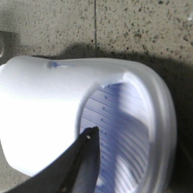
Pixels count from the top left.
**How far in front of the end effector tip, along its axis, is the strap at column 37, row 107 (metres)? Digits only.**
0.029

**how much sideways and how much vertical for the gripper to target the strap at column 37, row 107
[metres] Digits only. Use signs: + is right and up.**
-0.062, 0.007

